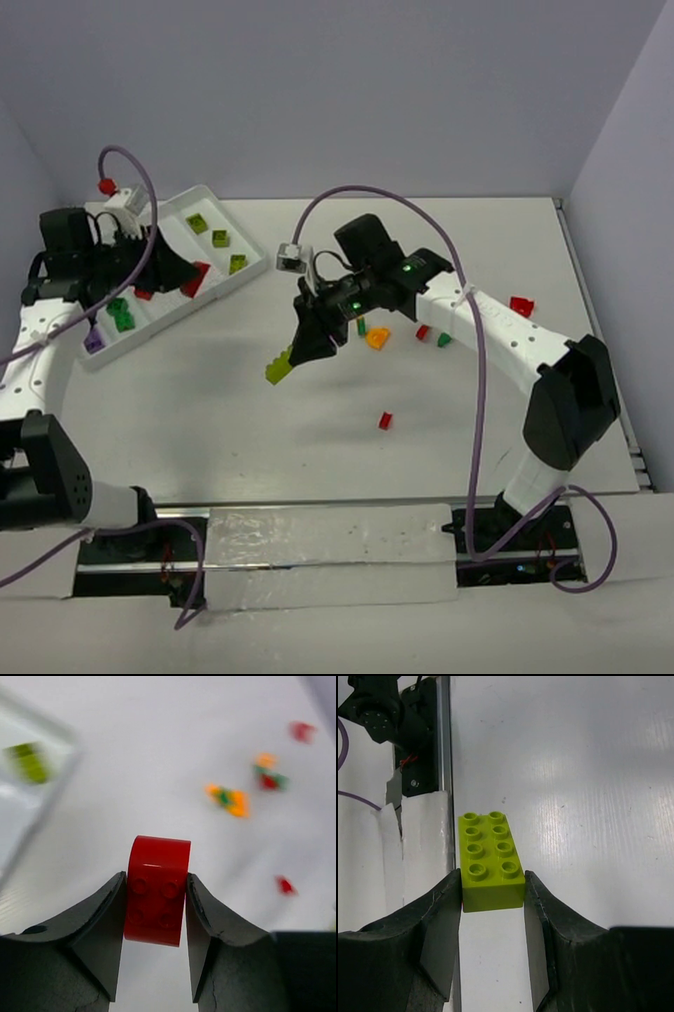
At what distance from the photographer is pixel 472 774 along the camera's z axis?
16.08 inches

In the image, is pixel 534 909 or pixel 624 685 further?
pixel 624 685

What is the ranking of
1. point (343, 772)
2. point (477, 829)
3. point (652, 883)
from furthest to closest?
1. point (343, 772)
2. point (652, 883)
3. point (477, 829)

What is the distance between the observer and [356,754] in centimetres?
54.2

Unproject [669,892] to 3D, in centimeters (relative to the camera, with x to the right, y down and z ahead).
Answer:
(16.9, 5.0, 28.5)

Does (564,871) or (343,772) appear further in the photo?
(343,772)

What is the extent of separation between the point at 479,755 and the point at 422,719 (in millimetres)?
123

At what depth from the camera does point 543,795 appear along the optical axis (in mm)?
357

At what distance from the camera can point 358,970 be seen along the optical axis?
48 millimetres

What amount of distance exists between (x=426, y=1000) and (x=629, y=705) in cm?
36.2

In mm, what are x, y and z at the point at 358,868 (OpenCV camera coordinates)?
(-272, 45, 504)

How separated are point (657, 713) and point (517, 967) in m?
0.341

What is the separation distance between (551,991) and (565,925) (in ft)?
0.060

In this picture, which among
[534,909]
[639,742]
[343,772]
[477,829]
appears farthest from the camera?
[343,772]

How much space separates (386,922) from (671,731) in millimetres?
342

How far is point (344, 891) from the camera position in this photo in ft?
1.685

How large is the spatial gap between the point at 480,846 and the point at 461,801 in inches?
10.97

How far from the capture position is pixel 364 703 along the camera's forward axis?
330 millimetres

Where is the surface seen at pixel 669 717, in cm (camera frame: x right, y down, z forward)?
(18.0, -14.0, 30.3)

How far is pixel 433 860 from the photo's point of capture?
0.416 metres

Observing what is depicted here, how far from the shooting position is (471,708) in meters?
0.424

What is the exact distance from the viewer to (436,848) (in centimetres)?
41.5

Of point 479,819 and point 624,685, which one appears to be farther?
point 624,685
